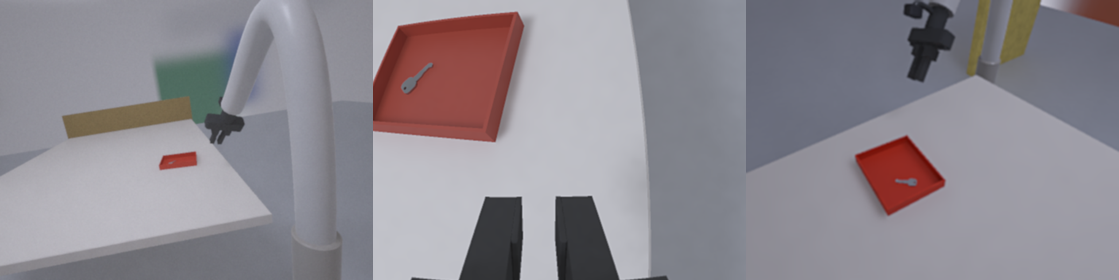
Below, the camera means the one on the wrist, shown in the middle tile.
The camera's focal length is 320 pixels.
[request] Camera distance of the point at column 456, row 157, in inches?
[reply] approx. 11.5 in
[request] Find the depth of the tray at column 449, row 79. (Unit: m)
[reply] approx. 0.325 m
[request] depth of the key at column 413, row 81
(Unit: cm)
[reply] approx. 33.1 cm
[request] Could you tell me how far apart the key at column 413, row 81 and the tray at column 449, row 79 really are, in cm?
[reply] approx. 4.6 cm
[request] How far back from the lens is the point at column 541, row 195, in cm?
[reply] approx. 26.2 cm
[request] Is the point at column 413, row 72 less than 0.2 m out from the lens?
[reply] no
